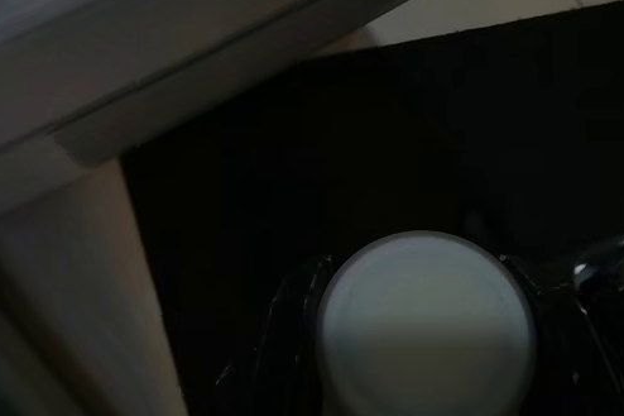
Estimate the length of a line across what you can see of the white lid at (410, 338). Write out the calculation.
Physical size: about 3.3 cm
Edge pixels: (320, 338), (533, 338)
Size in pixels = 533 - 320 = 213 px
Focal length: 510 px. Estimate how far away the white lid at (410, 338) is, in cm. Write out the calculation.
Distance = focal length * physical size / size in pixels = 510 * 3.3 / 213 = 7.9 cm
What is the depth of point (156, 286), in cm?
57.6
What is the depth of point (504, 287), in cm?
8.1
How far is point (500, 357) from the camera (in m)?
0.078
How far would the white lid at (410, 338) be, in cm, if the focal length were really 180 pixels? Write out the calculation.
Distance = focal length * physical size / size in pixels = 180 * 3.3 / 213 = 2.8 cm
